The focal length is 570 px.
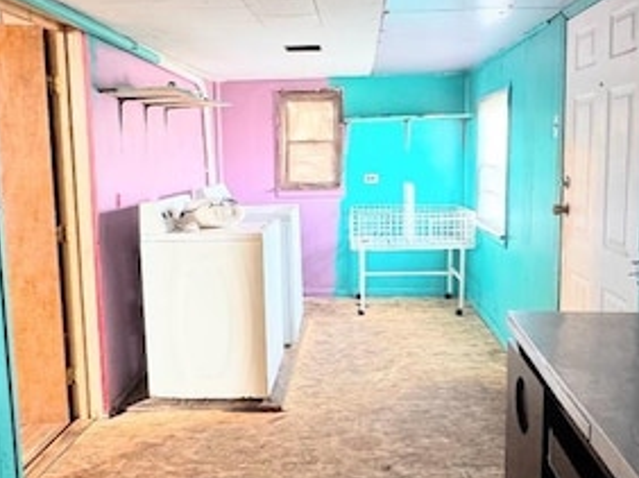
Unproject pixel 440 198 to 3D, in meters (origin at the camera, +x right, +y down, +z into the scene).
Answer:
(1.20, -0.42, 5.53)

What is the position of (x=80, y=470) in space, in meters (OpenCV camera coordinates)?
(-1.10, 1.06, 2.75)

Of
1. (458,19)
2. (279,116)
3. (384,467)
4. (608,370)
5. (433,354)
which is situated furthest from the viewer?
(279,116)

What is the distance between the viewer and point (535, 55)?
3.45 m

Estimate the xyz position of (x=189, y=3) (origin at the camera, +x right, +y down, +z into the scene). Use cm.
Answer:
(-61, -111, 263)

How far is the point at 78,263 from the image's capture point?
3081mm

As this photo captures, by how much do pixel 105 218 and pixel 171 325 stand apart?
71cm

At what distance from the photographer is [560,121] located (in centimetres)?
305

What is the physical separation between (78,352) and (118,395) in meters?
0.40

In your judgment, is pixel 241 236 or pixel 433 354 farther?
pixel 433 354

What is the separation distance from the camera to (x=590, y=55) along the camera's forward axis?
2.63 metres

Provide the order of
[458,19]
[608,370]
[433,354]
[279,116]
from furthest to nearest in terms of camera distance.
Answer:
[279,116] → [433,354] → [458,19] → [608,370]

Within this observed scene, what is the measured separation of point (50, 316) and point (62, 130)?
99 cm

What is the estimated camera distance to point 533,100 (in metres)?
3.51

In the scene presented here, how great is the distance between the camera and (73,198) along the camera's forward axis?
9.95 ft

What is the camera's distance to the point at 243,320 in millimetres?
3315

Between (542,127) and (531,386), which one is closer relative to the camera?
(531,386)

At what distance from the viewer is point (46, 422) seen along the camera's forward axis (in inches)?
126

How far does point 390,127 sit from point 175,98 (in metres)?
2.45

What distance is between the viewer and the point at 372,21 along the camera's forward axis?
3089 millimetres

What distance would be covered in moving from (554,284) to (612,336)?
4.92ft

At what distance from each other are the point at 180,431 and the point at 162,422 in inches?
6.5

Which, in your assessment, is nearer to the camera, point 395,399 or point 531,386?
point 531,386
